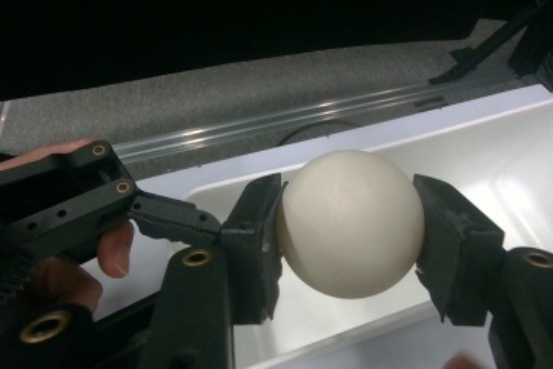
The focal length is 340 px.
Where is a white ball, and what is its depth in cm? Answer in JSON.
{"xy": [352, 223], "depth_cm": 7.9}
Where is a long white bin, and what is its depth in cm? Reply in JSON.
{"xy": [527, 154], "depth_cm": 26.5}
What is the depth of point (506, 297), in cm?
6.7
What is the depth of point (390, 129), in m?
0.337
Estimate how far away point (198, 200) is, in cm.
19.2
